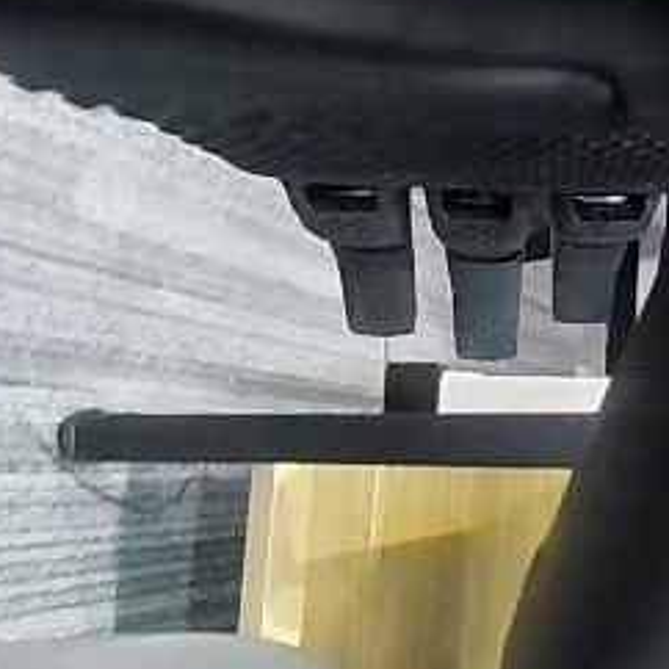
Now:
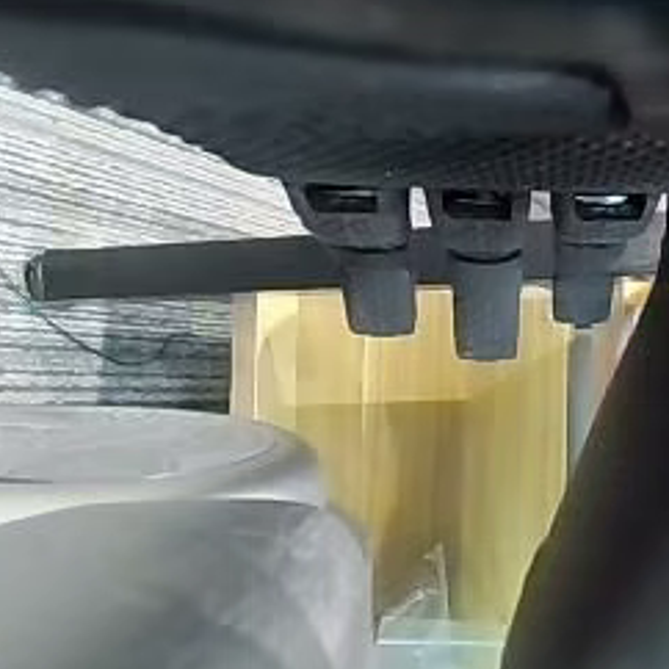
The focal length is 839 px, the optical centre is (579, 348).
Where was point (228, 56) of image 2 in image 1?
on the gripper
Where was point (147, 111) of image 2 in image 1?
on the gripper
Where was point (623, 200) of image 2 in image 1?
on the gripper
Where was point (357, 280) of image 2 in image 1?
on the gripper
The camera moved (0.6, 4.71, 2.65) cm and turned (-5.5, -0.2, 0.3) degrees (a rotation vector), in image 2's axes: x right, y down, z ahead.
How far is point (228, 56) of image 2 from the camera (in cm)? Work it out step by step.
Same point in image 1: it moves with the camera, so can't triangulate
Depth ≈ 7.4 cm
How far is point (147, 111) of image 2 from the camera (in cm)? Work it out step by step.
Same point in image 1: it moves with the camera, so can't triangulate
Depth ≈ 8.6 cm
